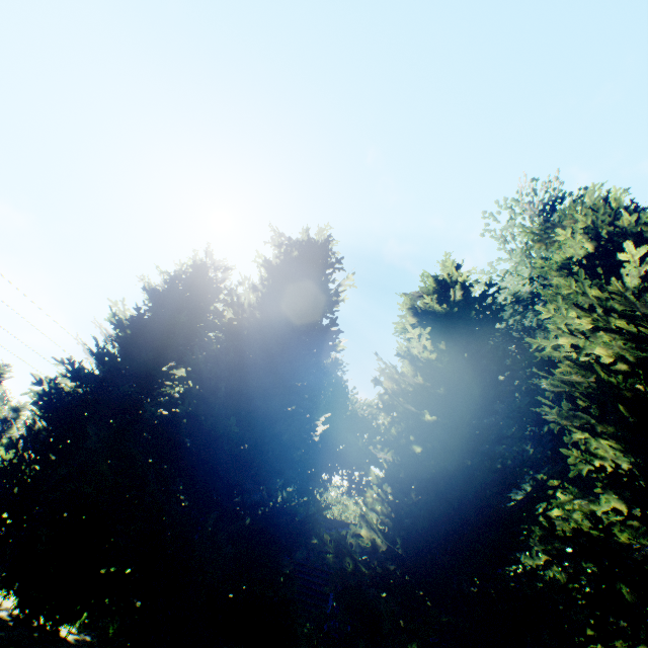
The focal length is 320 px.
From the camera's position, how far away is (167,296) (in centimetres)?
1173

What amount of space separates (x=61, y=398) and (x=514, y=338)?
1957cm

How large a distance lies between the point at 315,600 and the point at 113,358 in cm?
1249

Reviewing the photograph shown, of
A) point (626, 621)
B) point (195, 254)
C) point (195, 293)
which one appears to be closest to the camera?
point (626, 621)

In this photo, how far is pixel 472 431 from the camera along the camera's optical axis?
7891 mm

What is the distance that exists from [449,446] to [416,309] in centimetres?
413

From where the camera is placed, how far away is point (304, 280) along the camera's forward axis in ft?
36.3

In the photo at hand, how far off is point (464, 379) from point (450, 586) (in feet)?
13.0

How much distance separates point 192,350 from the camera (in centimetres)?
1162

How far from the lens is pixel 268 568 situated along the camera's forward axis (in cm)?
620

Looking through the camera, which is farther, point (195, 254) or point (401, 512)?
point (195, 254)

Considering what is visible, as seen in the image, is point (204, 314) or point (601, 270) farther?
point (204, 314)

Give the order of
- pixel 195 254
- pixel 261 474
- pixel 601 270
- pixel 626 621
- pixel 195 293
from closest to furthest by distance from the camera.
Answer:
pixel 626 621
pixel 261 474
pixel 601 270
pixel 195 293
pixel 195 254

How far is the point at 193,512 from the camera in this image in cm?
759

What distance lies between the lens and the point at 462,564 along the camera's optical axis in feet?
20.8

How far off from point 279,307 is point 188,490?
5423 millimetres

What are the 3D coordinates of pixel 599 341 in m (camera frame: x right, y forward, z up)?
(6.55, 7.70, -0.42)

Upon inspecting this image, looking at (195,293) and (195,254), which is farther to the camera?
(195,254)

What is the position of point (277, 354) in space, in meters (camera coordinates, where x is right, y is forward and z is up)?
(-1.26, 8.85, -0.84)

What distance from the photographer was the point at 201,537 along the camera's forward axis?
17.7ft

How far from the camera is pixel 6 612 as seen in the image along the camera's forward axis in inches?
351

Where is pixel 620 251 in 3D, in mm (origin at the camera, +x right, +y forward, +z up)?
(8748, 9570, 2138)

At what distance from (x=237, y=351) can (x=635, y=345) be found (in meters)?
9.96
